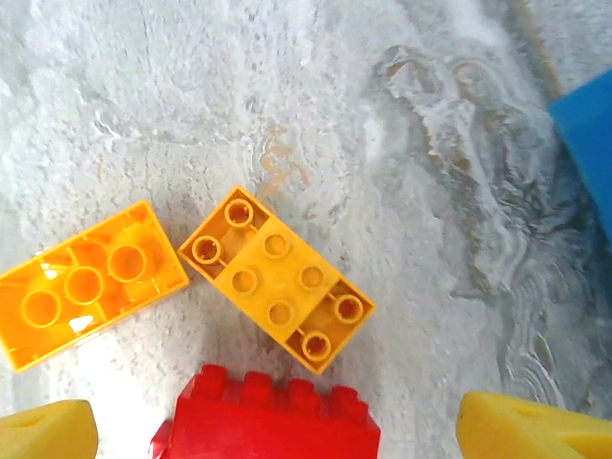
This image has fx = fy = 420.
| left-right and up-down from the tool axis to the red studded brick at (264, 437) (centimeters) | 0.3 to the left / 3.2 down |
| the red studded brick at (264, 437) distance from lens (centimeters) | 12.6 |
